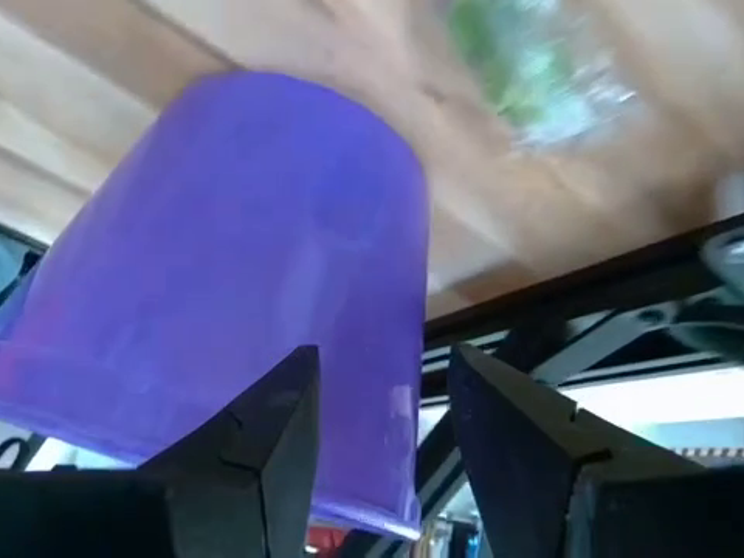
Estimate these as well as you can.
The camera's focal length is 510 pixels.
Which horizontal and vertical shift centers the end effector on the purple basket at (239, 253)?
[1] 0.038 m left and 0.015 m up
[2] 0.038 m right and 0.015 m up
1
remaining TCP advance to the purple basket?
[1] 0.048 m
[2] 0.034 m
2
